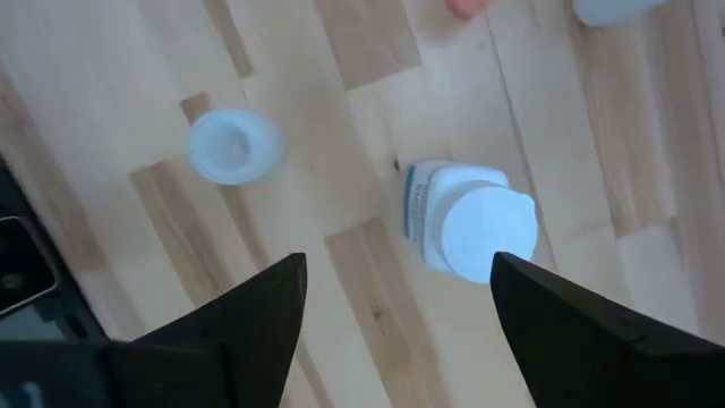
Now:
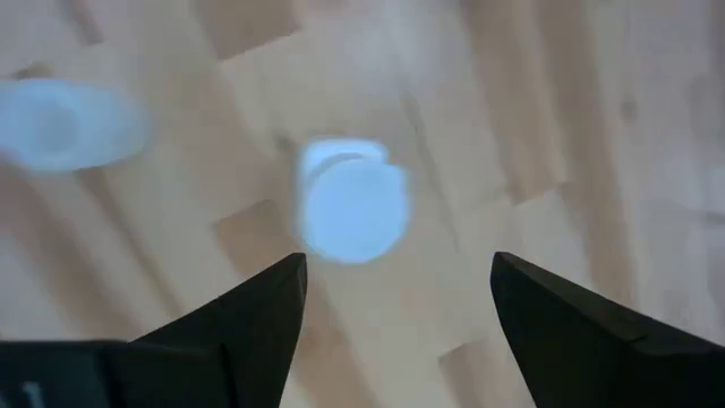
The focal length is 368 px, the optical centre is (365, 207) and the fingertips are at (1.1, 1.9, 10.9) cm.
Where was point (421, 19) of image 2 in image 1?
[535, 57]
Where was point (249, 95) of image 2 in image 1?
[370, 122]
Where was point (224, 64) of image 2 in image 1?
[350, 93]
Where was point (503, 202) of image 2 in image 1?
[605, 234]
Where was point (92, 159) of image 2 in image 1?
[251, 174]
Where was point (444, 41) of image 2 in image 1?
[556, 77]
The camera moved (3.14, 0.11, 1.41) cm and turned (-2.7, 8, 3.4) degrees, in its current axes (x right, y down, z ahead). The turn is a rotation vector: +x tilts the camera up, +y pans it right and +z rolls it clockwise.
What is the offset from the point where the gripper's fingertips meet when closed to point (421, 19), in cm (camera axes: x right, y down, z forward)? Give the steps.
In image 1: (535, 57)
Lens distortion: small
Corrected for the turn = (535, 57) rotated by (2.7, -8, -3.4) degrees = (470, 37)
Parallax in x = 470 - 421 = 49 px
Pixels from centre = 470 - 365 = 105 px
Depth = (focal length * move right - pixels from centre * move ahead) / parallax = (368 * 3.14 - 105 * 1.41) / 49 = (1155.52 - 148.05) / 49 = 1007.47 / 49 = 20.6 cm
Right of the camera = (x - centre x) * depth / focal length = (421 - 365) * 20.6 / 368 = 3.1 cm
Down from the camera = (y - centre y) * depth / focal length = (19 - 207) * 20.6 / 368 = -10.5 cm
Offset = (right, down, depth) - fingertips = (3.1, -10.5, 20.6) - (1.1, 1.9, 10.9) = (2.0, -12.4, 9.7) cm
Between the fingers? no
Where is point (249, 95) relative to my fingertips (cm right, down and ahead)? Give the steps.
In image 1: (370, 122)
Lens distortion: small
Corrected for the turn = (370, 122) rotated by (2.7, -8, -3.4) degrees = (312, 104)
Parallax in x = 312 - 249 = 63 px
Pixels from centre = 312 - 365 = -53 px
Depth = (focal length * move right - pixels from centre * move ahead) / parallax = (368 * 3.14 - (-53) * 1.41) / 63 = (1155.52 - (-74.73)) / 63 = 1230.25 / 63 = 19.5 cm
Right of the camera = (x - centre x) * depth / focal length = (249 - 365) * 19.5 / 368 = -6.1 cm
Down from the camera = (y - centre y) * depth / focal length = (95 - 207) * 19.5 / 368 = -5.9 cm
Offset = (right, down, depth) - fingertips = (-6.1, -5.9, 19.5) - (1.1, 1.9, 10.9) = (-7.2, -7.8, 8.6) cm
Between the fingers? no
